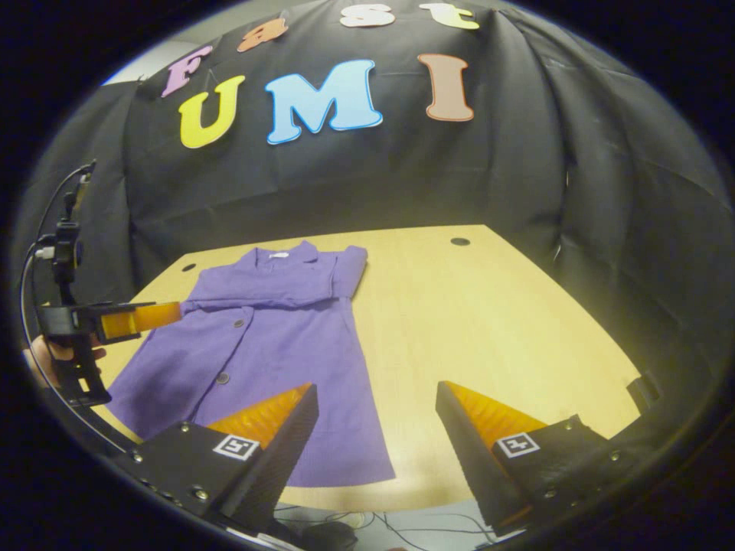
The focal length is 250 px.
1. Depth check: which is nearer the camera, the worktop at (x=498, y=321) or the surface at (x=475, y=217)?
the worktop at (x=498, y=321)
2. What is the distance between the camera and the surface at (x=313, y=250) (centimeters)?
60.3 cm
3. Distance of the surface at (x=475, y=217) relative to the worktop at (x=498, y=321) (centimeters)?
52.4 cm
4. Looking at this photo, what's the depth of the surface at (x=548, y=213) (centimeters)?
59.2 cm
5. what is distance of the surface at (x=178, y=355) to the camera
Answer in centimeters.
28.5 cm
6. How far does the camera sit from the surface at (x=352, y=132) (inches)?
22.7 in
